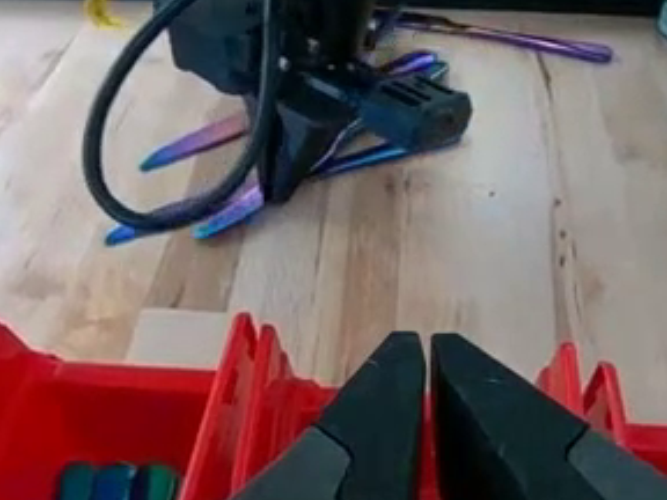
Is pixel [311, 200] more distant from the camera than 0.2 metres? yes
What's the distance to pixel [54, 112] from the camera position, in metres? I'd say 0.543 metres.
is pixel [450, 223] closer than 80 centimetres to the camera yes
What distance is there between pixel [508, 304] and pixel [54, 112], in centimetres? My estimate is 35.1 centimetres.
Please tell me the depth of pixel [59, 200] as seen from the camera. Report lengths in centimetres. 47.2 centimetres.
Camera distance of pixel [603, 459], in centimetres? About 6.8 centimetres from the camera.
